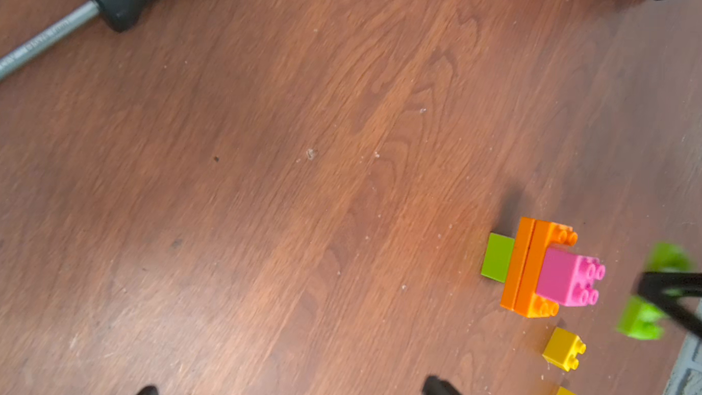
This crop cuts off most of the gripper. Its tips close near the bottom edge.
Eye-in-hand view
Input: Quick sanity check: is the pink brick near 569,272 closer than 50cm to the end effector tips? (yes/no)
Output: Yes.
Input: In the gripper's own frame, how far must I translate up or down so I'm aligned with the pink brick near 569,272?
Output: 5.8cm down.
